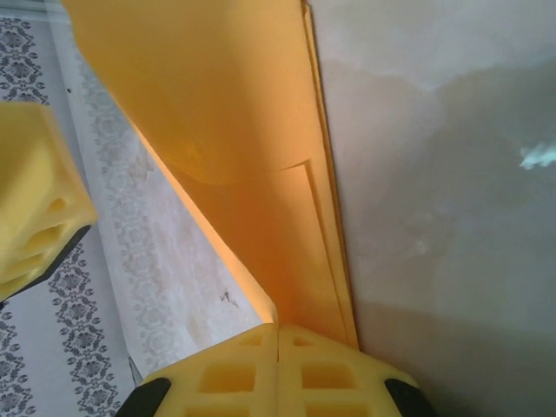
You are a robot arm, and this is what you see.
The picture puts the spot at column 65, row 109 at a depth of 60.7cm.
The picture puts the spot at column 109, row 383 at a depth of 63.5cm.
The picture puts the spot at column 250, row 16 at a depth of 7.5cm.
The picture puts the spot at column 365, row 215 at a depth of 6.9cm.
